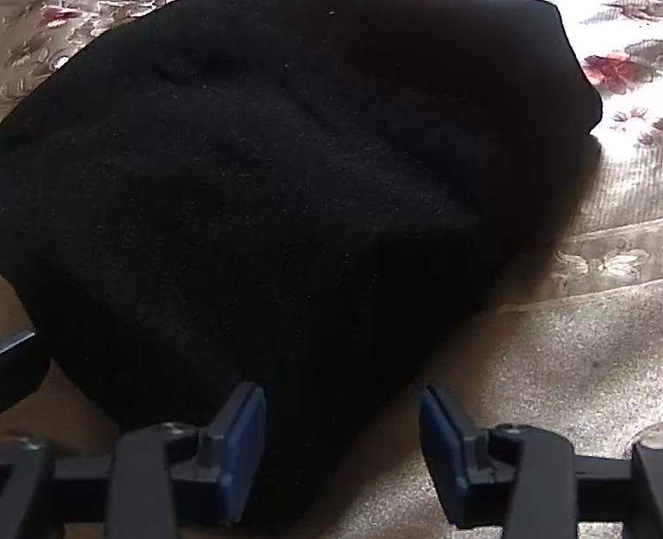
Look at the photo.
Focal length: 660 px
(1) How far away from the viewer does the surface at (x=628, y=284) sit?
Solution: 23.1 cm
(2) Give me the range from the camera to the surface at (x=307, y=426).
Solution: 18.7 cm
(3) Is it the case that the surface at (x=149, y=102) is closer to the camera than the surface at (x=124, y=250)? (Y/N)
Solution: N
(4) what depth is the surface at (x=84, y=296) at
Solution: 19.0 cm
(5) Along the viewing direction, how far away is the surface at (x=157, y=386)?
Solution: 18.4 cm
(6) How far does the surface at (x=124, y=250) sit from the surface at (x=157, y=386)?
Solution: 4.5 cm
